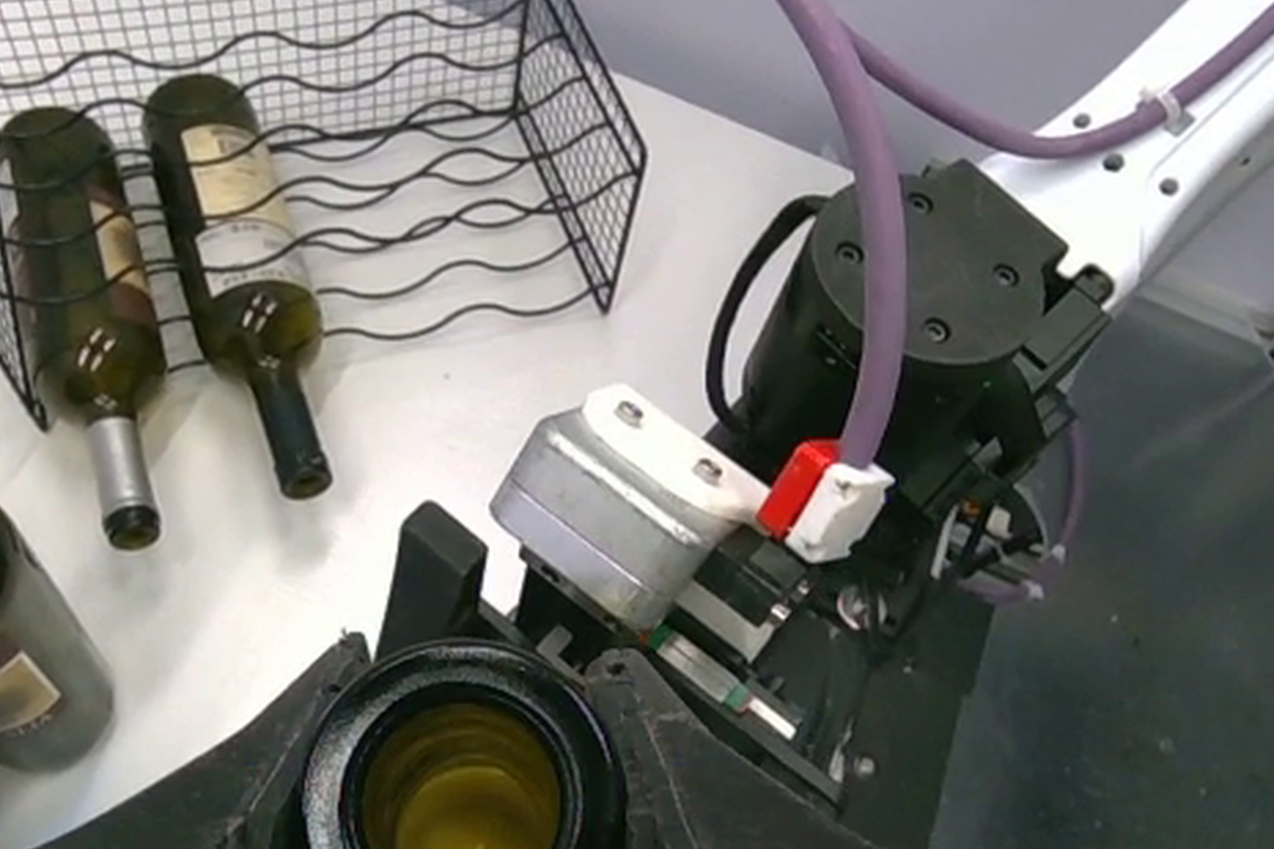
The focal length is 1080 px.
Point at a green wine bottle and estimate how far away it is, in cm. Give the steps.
Location: (80, 284)
Opposite edges: (28, 341), (154, 314)
Size in the image = √((154 - 28)² + (341 - 314)²) = 129 px
Physical size ≈ 7.0 cm
Distance = focal length × physical size / size in the image = 1080 × 7.0 / 129 = 58.6 cm
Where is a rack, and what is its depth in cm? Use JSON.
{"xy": [448, 127], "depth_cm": 78.9}
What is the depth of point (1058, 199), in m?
0.33
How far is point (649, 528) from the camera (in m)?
0.21
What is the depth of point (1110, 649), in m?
0.67
